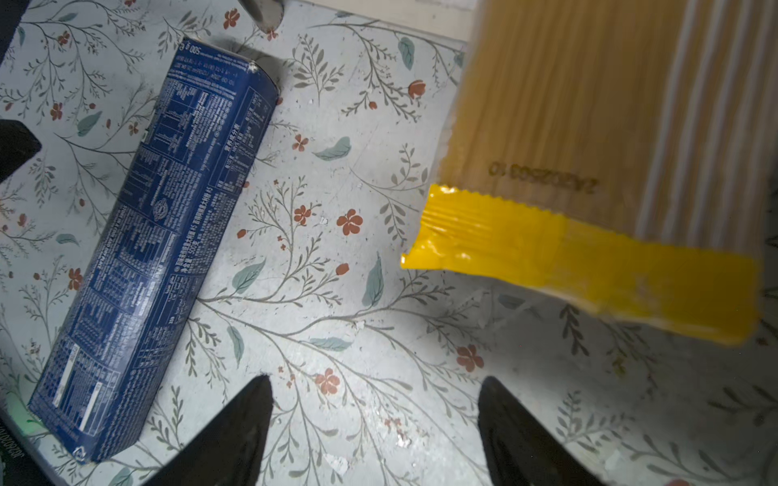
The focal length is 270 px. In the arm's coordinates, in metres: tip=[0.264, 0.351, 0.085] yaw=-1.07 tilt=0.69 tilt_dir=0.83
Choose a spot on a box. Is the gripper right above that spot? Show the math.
Box: at (195, 154)
Where the gripper would land: (403, 348)
Offset right in the image ≈ -0.125 m
Offset up in the image ≈ 0.113 m
Image right, in the arm's axes = (cos(yaw), sin(yaw)) = (cos(-1.07), sin(-1.07)) = (0.480, -0.877)
Image up, in the arm's axes = (-sin(yaw), cos(yaw)) = (0.877, 0.480)
Move = offset right * image right + offset up * image up = -0.125 * (0.480, -0.877) + 0.113 * (0.877, 0.480) = (0.039, 0.164) m
Goal = tip + move = (0.264, 0.351) + (0.039, 0.164) = (0.303, 0.515) m
Length of the move = sqrt(0.039^2 + 0.164^2) = 0.169 m
Lined up (within 0.02 m)? 0.169 >= 0.02, so no
